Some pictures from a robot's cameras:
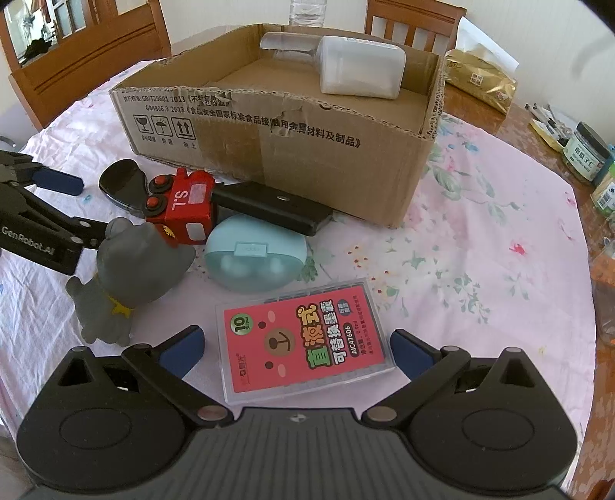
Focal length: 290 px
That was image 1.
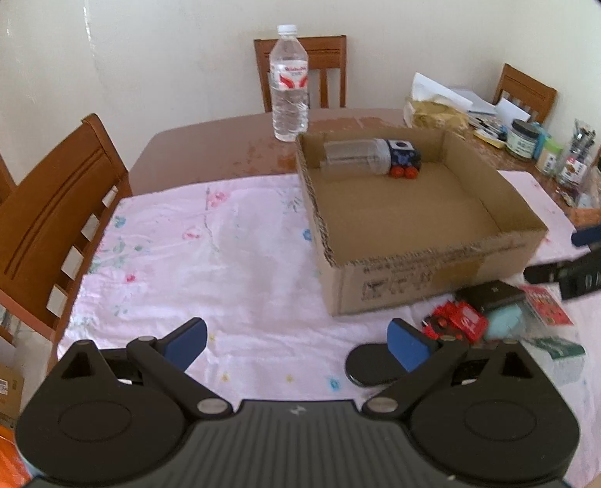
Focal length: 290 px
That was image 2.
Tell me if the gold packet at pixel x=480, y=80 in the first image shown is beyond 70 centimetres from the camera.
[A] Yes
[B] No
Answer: [B] No
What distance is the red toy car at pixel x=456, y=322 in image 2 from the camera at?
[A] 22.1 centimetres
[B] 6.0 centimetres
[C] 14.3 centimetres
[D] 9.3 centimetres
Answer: [A] 22.1 centimetres
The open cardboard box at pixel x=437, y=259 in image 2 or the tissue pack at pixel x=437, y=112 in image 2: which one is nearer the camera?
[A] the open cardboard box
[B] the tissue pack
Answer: [A] the open cardboard box
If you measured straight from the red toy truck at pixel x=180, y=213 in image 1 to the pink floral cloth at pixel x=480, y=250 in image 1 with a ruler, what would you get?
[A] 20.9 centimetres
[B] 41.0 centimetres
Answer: [A] 20.9 centimetres
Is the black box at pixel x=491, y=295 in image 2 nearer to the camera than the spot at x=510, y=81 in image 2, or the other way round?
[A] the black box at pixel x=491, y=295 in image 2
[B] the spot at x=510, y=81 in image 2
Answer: [A] the black box at pixel x=491, y=295 in image 2
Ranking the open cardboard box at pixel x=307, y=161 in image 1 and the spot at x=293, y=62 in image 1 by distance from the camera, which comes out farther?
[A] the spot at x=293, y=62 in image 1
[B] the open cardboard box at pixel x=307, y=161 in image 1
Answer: [A] the spot at x=293, y=62 in image 1
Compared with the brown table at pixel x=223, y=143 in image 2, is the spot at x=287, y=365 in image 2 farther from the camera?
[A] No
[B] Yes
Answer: [A] No
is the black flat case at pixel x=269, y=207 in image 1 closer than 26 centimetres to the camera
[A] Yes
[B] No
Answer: [A] Yes
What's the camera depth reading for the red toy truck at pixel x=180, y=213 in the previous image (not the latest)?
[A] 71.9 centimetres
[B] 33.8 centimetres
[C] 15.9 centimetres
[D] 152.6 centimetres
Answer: [C] 15.9 centimetres
